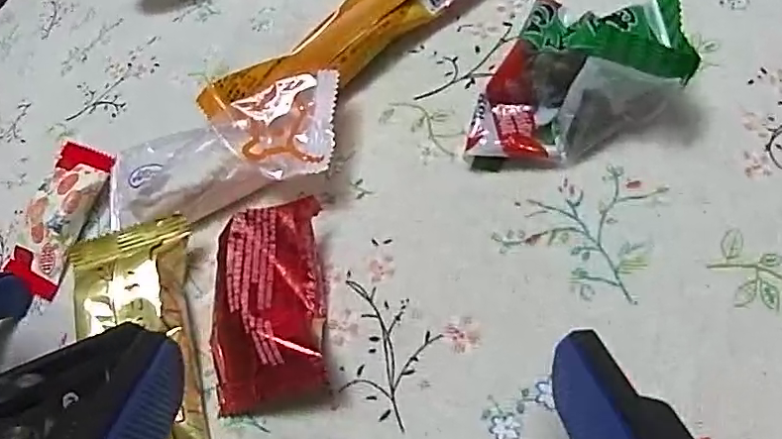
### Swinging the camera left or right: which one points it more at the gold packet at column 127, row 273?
left

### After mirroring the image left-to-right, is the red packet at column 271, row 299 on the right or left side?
right

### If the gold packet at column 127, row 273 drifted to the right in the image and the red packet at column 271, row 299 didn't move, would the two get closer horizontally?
yes

